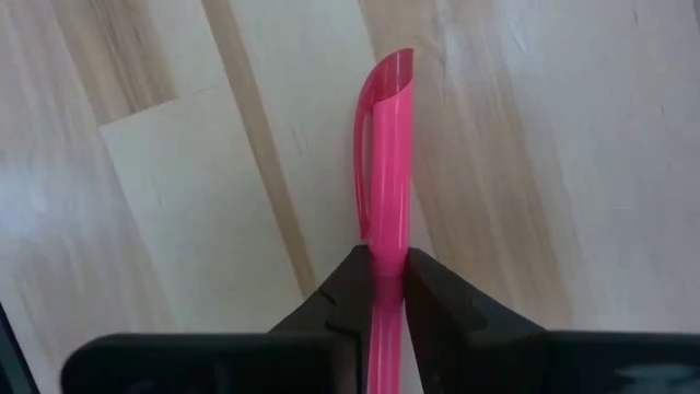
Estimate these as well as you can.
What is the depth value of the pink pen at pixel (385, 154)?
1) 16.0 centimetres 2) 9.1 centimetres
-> 2
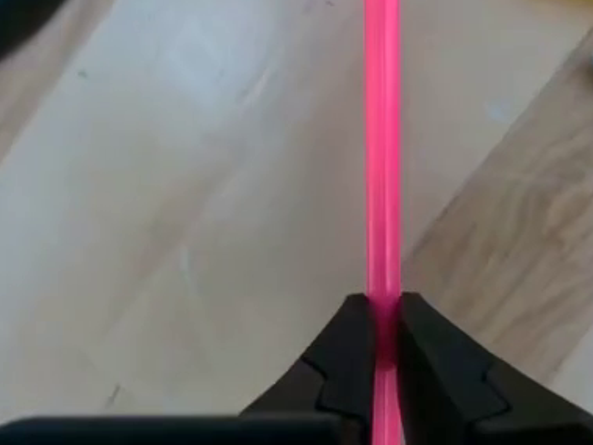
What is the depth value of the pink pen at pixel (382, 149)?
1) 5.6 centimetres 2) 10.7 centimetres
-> 2
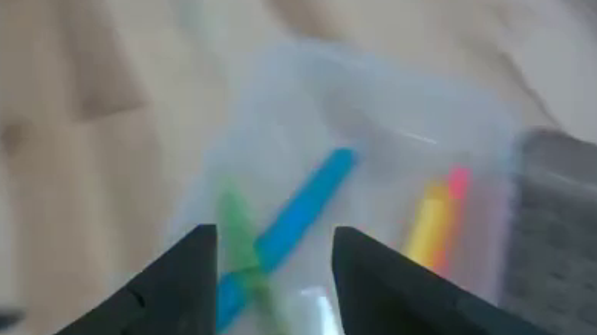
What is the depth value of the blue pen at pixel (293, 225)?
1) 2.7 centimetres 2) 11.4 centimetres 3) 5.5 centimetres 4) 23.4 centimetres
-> 4
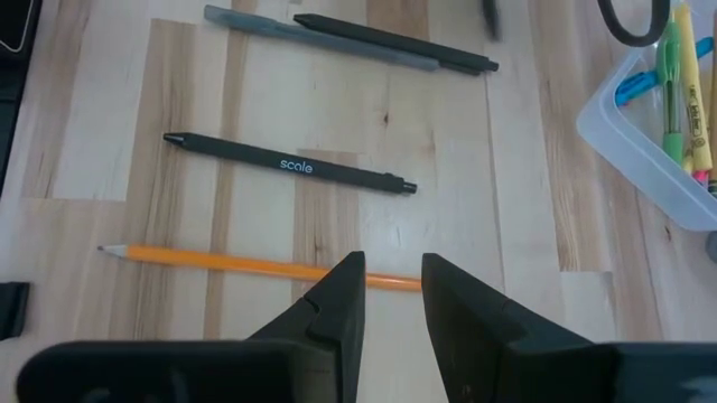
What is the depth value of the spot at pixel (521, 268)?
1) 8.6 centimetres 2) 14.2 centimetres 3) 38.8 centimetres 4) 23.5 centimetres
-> 4
